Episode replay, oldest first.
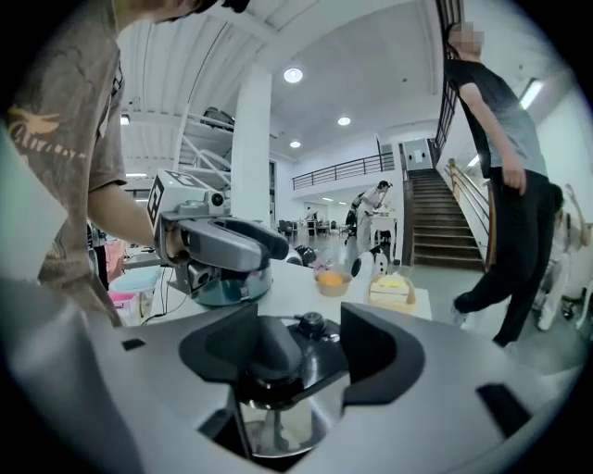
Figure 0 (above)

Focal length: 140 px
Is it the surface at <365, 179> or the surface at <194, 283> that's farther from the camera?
The surface at <365, 179>
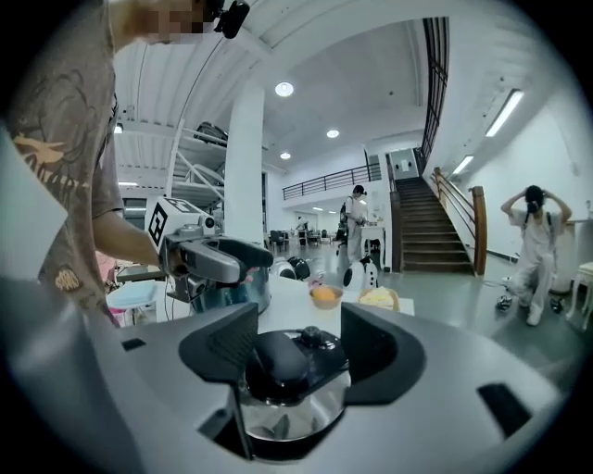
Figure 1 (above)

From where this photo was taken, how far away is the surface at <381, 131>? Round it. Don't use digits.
Four hundred seventy-nine centimetres
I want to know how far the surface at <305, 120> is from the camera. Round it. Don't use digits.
Four hundred eighty centimetres
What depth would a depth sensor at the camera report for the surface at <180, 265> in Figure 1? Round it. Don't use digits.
Sixteen centimetres
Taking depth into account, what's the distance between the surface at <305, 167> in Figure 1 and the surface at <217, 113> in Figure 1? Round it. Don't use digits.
Six hundred thirty-five centimetres
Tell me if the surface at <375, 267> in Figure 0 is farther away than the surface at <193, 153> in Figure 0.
Nope
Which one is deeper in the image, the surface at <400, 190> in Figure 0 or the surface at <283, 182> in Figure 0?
The surface at <283, 182> in Figure 0
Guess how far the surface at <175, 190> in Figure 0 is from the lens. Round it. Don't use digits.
Thirteen centimetres
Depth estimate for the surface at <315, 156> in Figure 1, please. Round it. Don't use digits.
Seven hundred one centimetres
